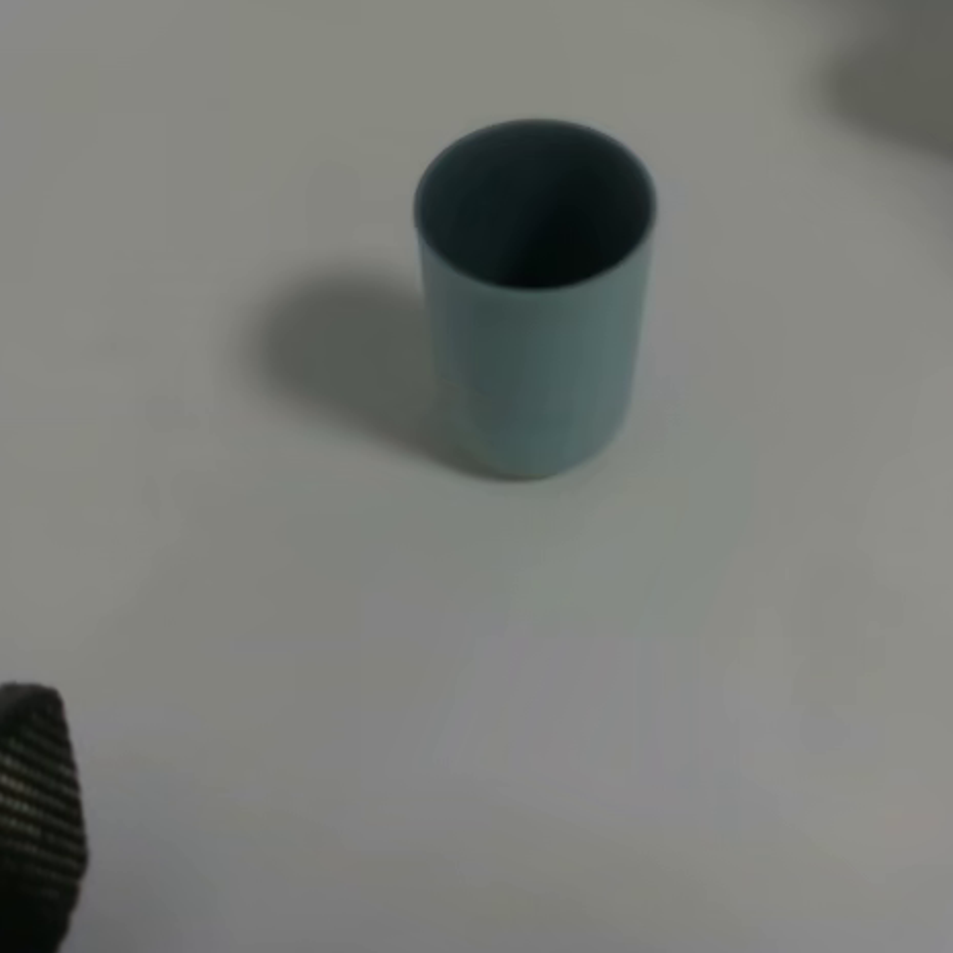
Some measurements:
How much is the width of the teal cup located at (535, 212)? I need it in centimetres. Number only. 5.7
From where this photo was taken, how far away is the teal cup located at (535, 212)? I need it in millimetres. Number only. 352
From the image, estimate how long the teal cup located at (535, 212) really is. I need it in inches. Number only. 4.2
